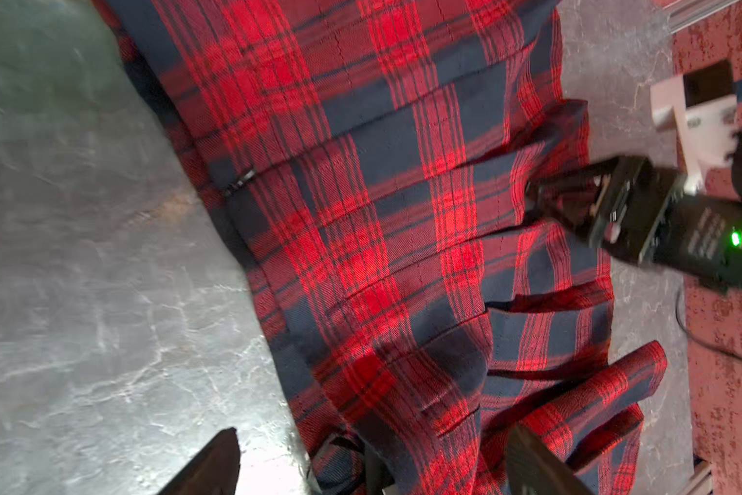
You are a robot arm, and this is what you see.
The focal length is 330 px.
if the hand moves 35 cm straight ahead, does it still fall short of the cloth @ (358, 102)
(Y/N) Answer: N
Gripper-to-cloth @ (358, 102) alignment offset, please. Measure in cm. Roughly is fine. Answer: left 1 cm, up 8 cm
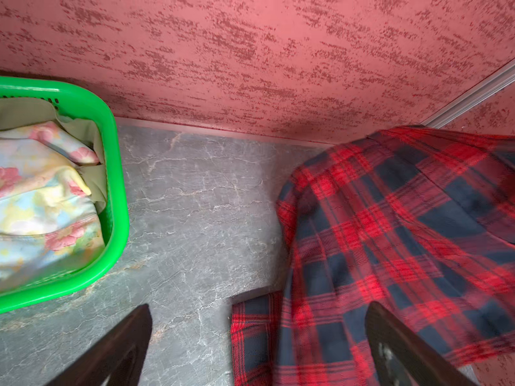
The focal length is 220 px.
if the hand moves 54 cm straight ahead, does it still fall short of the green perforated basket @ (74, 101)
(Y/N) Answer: N
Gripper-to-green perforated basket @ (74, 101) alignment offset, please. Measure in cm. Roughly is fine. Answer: left 26 cm, up 6 cm
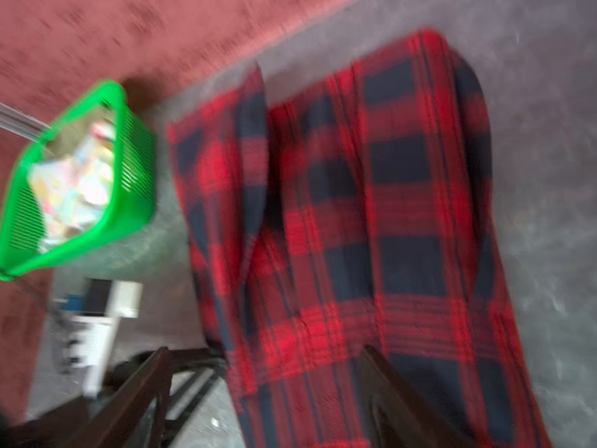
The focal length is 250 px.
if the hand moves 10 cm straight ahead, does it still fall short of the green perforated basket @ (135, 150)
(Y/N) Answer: Y
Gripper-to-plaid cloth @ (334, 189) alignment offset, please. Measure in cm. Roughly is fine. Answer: right 7 cm, up 0 cm
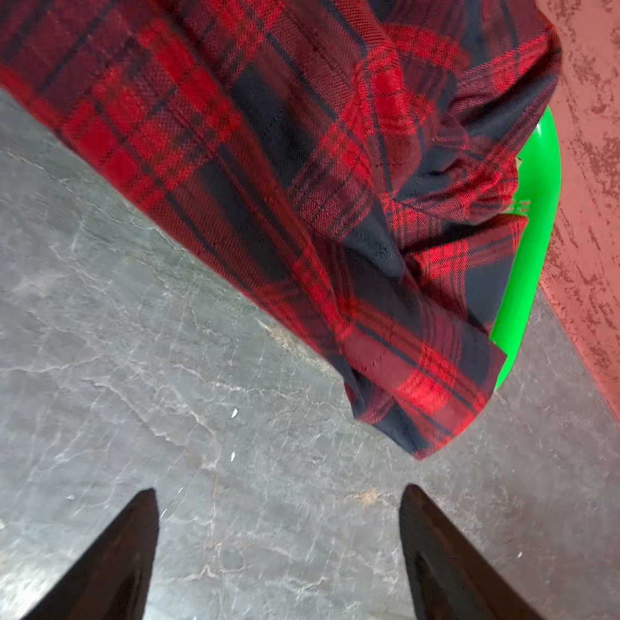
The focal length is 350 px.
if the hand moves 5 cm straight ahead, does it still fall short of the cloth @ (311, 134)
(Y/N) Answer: Y
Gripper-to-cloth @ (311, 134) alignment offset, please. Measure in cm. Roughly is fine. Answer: right 2 cm, up 8 cm
